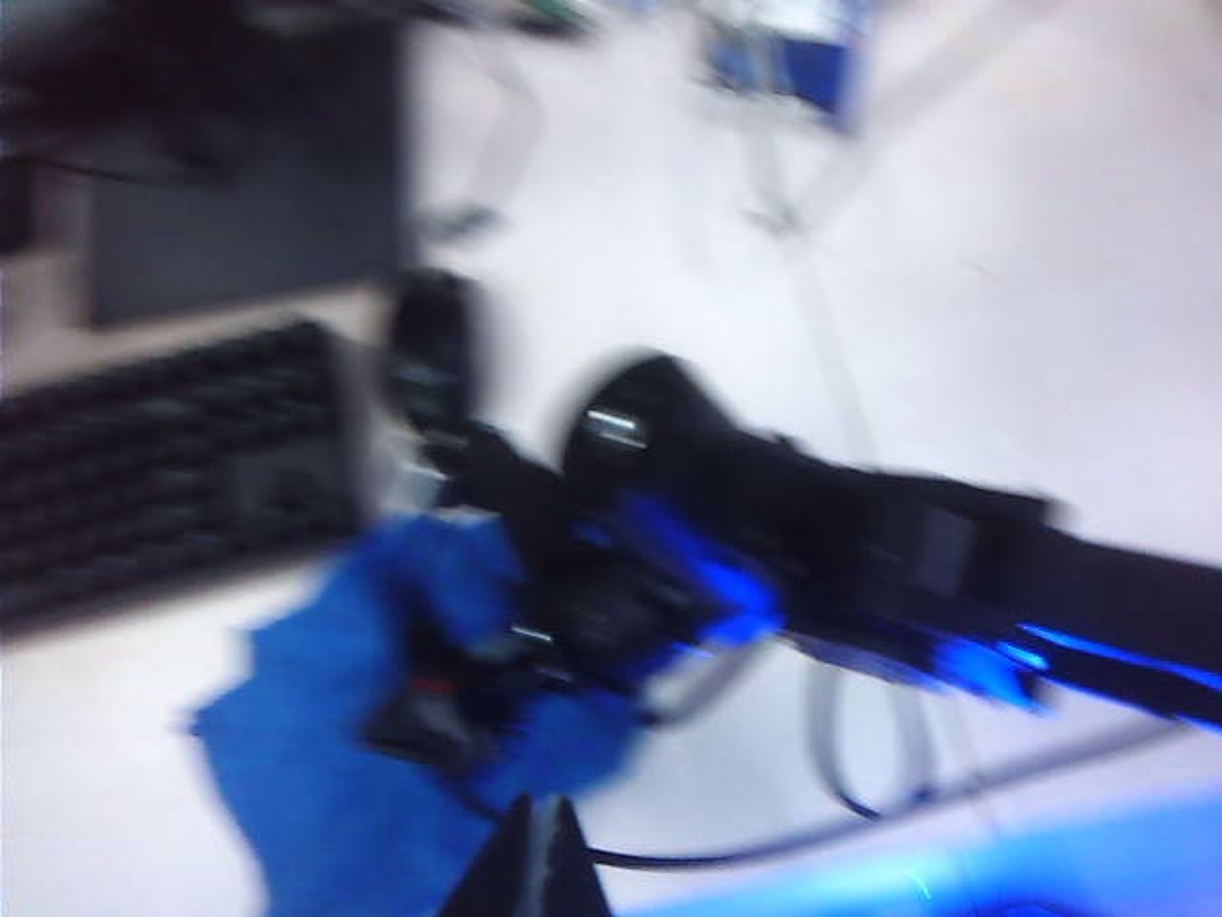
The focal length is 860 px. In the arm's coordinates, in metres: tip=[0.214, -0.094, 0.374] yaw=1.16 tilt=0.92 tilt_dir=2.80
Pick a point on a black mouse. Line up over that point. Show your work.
Black mouse: pixel (436, 335)
Where the gripper would land: (669, 836)
Error right in the image ~ -0.130 m
Error up in the image ~ 0.259 m
Image right, in the arm's axes = (cos(yaw), sin(yaw)) = (cos(1.16), sin(1.16)) = (0.399, 0.917)
Image up, in the arm's axes = (-sin(yaw), cos(yaw)) = (-0.917, 0.399)
Move = error right * image right + error up * image up = -0.130 * (0.399, 0.917) + 0.259 * (-0.917, 0.399) = (-0.289, -0.016) m
Goal = tip + move = (0.214, -0.094) + (-0.289, -0.016) = (-0.075, -0.110) m
Distance to move = sqrt((-0.289)**2 + (-0.016)**2) = 0.289 m
Lined up to begin with (within 0.02 m)? 0.289 >= 0.02, so no
